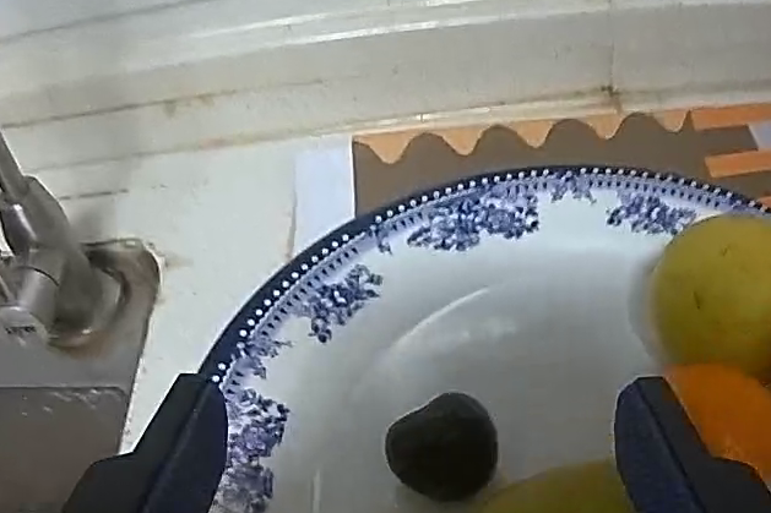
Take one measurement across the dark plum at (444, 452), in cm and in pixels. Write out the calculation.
Physical span ≈ 2.7 cm
Opposite edges: (398, 481), (494, 423)
Apparent span = √((494 - 398)² + (481 - 423)²) = 112 px
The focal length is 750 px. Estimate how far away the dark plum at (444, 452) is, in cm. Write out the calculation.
Depth = focal length × physical span / apparent span = 750 × 2.7 / 112 = 18.1 cm
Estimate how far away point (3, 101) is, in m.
0.297
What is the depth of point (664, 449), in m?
0.094
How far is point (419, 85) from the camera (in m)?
0.303
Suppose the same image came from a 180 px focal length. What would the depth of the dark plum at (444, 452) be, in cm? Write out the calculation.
Depth = focal length × physical span / apparent span = 180 × 2.7 / 112 = 4.3 cm
